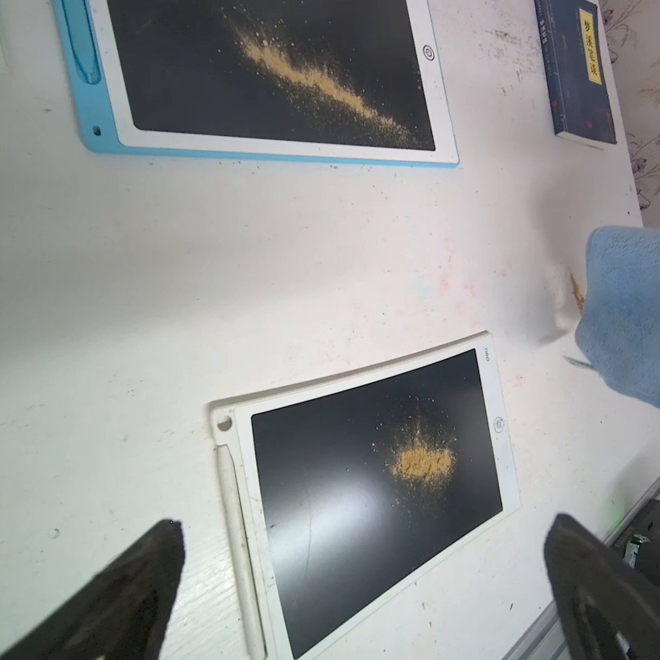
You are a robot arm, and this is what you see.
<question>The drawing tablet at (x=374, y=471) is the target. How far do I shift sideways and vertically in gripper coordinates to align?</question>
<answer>right: 0.006 m, down: 0.120 m</answer>
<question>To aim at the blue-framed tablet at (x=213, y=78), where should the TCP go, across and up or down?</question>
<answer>left: 0.094 m, up: 0.112 m</answer>
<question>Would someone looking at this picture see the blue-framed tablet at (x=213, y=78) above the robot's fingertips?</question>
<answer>yes</answer>
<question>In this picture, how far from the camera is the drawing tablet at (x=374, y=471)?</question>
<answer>approximately 0.267 m</answer>
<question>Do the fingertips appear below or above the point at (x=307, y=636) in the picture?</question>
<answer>above</answer>
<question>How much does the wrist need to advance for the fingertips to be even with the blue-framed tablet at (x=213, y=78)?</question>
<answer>approximately 0.206 m</answer>
